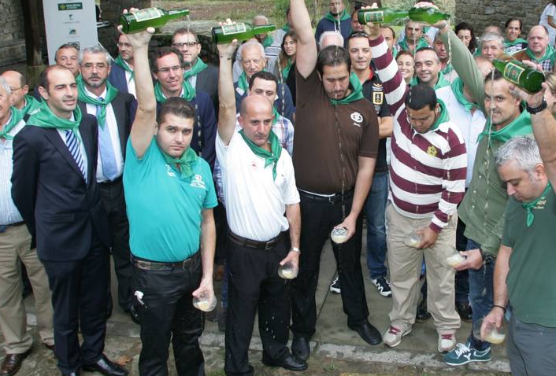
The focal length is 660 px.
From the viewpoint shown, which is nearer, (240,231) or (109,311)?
(240,231)

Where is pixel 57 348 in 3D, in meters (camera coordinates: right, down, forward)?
(-1.35, 0.99, 4.33)

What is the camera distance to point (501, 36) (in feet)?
18.3

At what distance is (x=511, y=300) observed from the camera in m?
3.08

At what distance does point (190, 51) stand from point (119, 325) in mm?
2215

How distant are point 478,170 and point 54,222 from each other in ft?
8.60

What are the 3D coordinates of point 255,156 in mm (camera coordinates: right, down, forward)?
(-122, -181, 3787)

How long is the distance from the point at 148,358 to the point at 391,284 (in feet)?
5.76

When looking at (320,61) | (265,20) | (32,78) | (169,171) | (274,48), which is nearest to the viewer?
(169,171)

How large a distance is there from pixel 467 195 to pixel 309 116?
117cm

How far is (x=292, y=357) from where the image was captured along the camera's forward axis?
4.49 m

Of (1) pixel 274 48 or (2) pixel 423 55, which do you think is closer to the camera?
(2) pixel 423 55

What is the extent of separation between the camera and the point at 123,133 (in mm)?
4753

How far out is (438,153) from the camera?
4000mm

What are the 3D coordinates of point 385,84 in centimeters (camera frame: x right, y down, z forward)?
(80, -77, 480)

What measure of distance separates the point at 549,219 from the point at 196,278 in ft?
6.18

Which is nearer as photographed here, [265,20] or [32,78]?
[265,20]

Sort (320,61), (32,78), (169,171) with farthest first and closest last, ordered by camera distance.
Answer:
(32,78)
(320,61)
(169,171)

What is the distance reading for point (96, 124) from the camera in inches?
174

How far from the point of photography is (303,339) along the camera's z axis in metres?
4.61

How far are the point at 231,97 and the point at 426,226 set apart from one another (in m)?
1.51

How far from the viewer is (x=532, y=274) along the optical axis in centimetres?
296

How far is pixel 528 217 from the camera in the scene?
9.65ft
